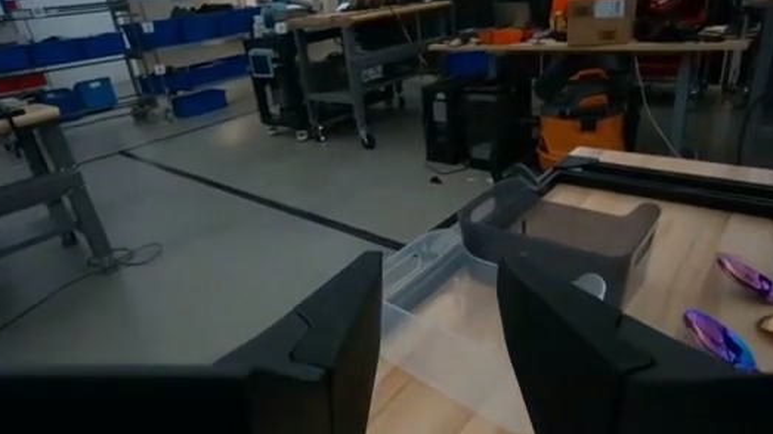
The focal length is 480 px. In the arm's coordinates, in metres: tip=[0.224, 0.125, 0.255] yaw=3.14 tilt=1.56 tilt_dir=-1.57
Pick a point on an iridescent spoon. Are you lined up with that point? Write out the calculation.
Iridescent spoon: at (719, 340)
Going straight down, the gripper lands: below the image
Offset right in the image ≈ 0.246 m
Offset up in the image ≈ 0.248 m
Image right, in the arm's axes = (cos(yaw), sin(yaw)) = (cos(3.14), sin(3.14)) = (-1.000, 0.002)
Image up, in the arm's axes = (-sin(yaw), cos(yaw)) = (-0.002, -1.000)
Move = offset right · image right + offset up · image up = 0.246 · (-1.000, 0.002) + 0.248 · (-0.002, -1.000) = (-0.246, -0.248) m
New position = tip + move = (0.224, 0.125) + (-0.246, -0.248) = (-0.022, -0.123) m
Distance to move = √((-0.246)² + (-0.248)²) = 0.349 m
Lined up (within 0.02 m)? 0.349 ≥ 0.02, so no
